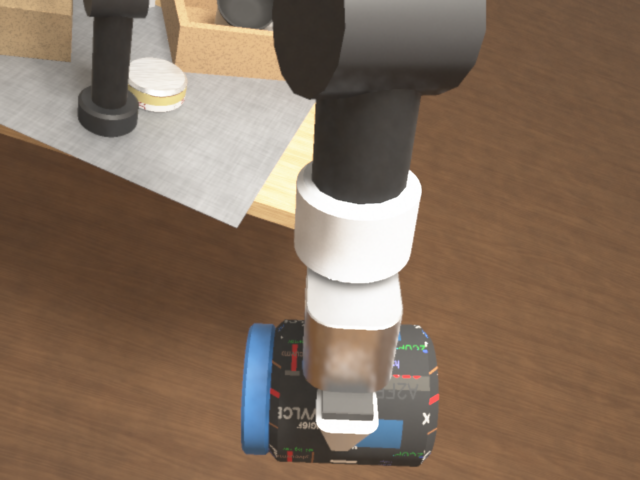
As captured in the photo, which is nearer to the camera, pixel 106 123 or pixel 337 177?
pixel 337 177

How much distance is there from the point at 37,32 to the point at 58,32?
2.6 cm

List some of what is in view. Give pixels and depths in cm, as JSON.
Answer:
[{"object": "jar", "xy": [293, 402], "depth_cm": 33.7}]

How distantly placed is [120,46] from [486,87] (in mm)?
2073

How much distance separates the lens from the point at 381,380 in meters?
0.294

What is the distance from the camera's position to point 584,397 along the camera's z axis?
5.301 ft

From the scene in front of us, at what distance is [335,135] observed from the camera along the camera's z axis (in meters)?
0.256

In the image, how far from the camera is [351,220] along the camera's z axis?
10.57 inches

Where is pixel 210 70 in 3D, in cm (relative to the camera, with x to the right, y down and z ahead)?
(-16.4, -25.4, 96.3)

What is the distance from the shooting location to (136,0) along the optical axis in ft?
2.293

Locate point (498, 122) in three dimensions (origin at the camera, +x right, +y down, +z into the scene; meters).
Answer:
(0.669, -0.440, 2.411)

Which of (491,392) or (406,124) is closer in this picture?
(406,124)

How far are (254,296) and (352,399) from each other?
126.0 cm

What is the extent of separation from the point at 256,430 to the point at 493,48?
9.110 ft

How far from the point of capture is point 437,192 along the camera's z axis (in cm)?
201.6

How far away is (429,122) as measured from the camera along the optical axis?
7.472 ft

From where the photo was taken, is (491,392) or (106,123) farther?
(491,392)

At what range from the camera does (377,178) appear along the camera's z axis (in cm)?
26.4
